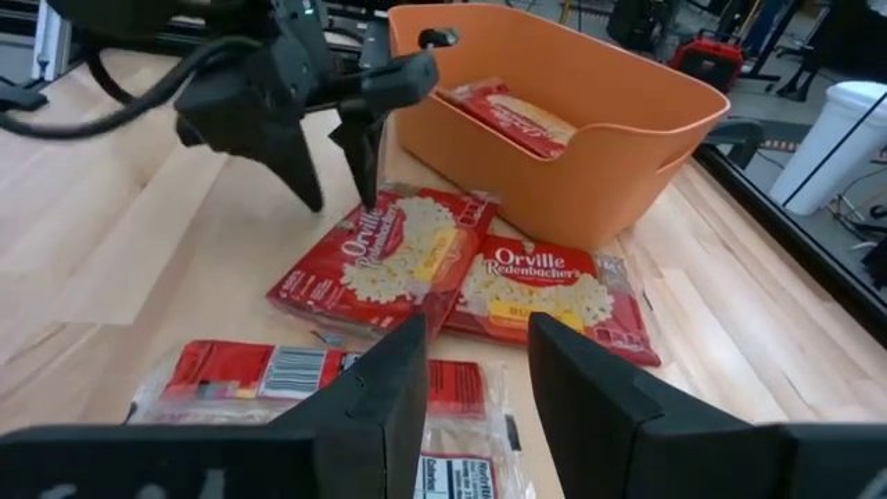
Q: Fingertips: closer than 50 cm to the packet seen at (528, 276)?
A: yes
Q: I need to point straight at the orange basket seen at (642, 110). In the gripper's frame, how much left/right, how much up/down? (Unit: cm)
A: right 18.3 cm / up 3.3 cm
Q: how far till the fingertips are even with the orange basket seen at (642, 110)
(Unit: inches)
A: ~14.0 in
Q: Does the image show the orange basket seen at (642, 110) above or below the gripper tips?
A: above
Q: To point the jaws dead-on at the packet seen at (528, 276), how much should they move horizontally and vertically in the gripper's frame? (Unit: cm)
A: right 5.1 cm / down 7.2 cm
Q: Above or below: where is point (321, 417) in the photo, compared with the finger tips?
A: below
